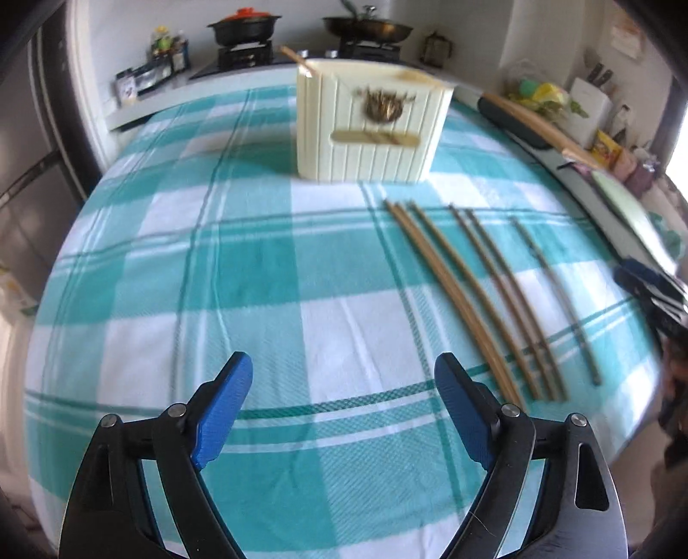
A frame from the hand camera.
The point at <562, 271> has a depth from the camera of 24.2 centimeters.
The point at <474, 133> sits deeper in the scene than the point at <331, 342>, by 27.0 centimeters.
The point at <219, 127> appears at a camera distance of 37.5 centimeters.
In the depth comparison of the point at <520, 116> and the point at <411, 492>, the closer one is the point at <411, 492>.
